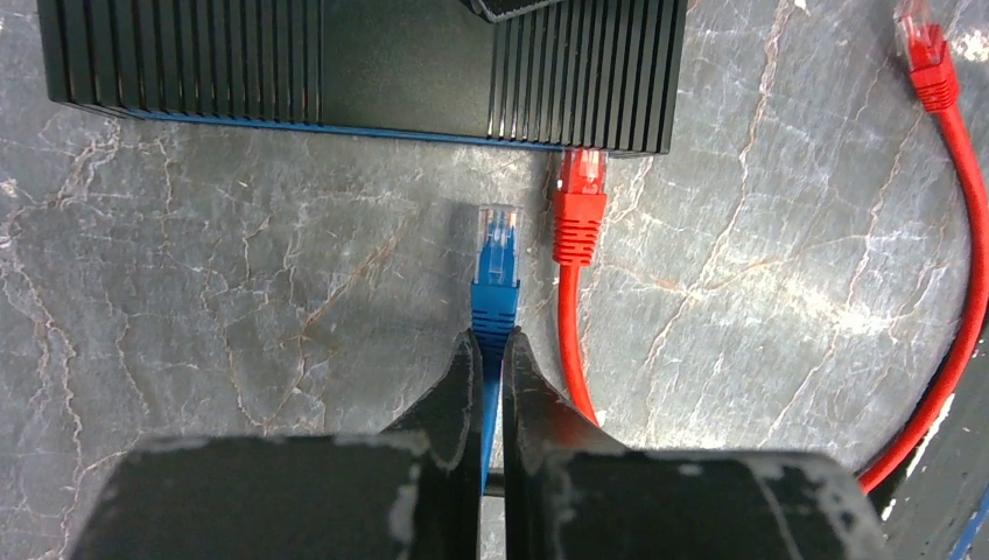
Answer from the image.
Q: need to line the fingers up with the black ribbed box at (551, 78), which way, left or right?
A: right
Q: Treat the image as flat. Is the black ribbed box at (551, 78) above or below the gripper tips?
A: above
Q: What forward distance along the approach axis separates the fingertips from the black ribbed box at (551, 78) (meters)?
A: ~0.038 m
